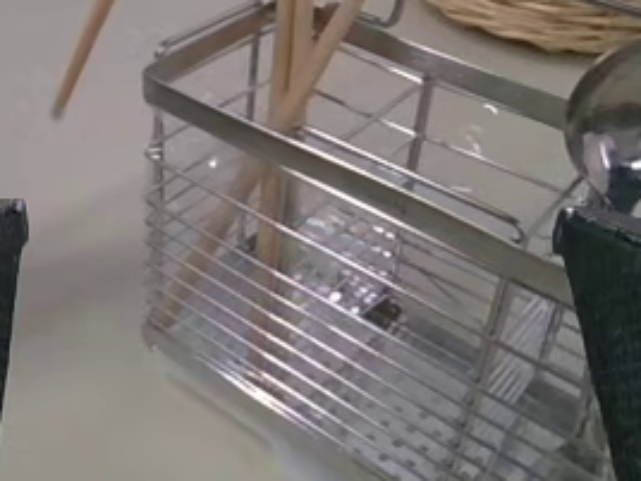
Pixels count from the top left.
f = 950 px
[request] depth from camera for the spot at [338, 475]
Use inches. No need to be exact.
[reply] 14
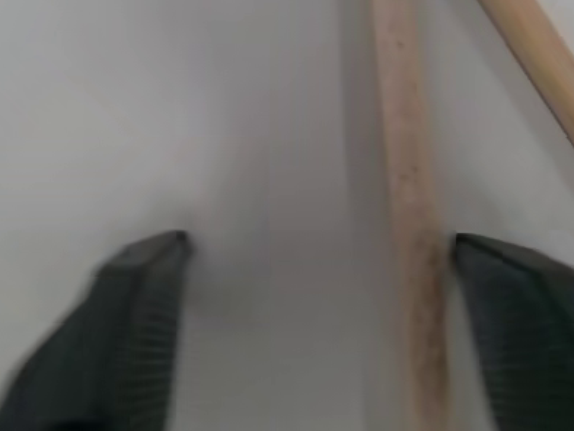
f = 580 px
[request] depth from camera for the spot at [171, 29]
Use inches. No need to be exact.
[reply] 4
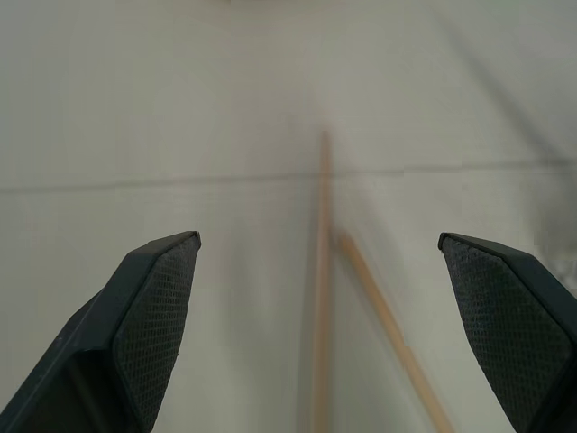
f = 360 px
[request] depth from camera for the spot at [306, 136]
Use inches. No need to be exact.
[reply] 10
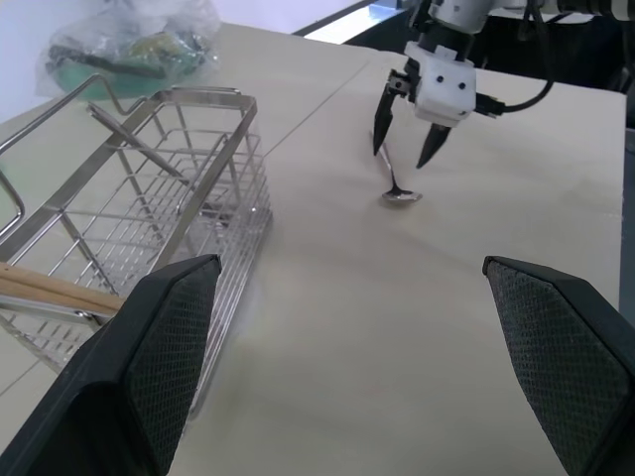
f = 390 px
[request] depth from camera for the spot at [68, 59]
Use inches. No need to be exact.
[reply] 21
